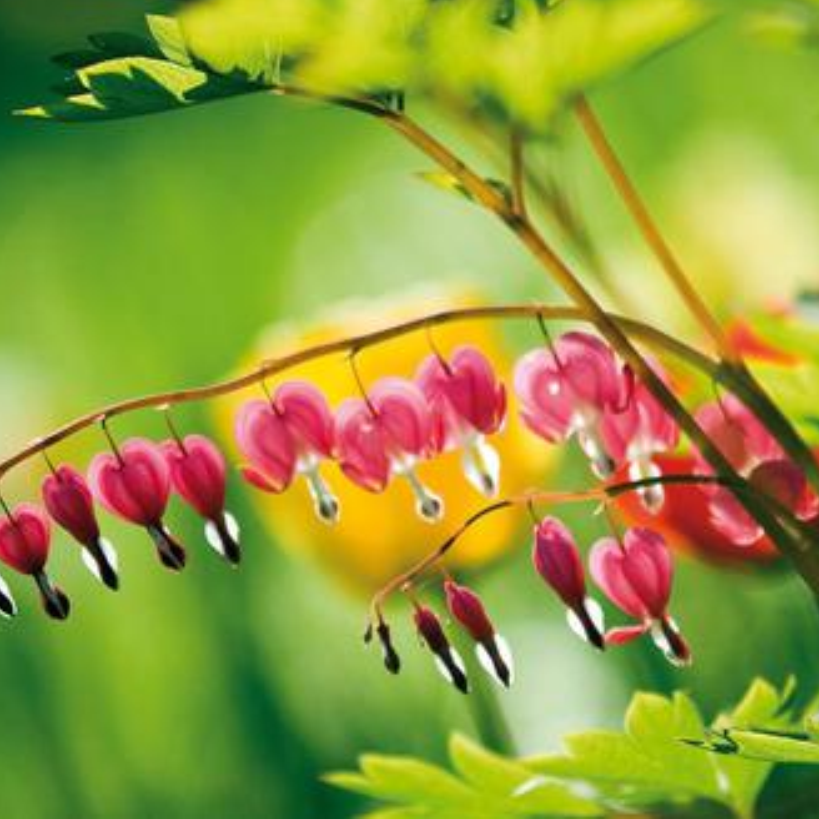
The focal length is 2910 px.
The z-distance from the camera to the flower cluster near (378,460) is 24 inches.
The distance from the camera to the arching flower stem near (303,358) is 23 inches.
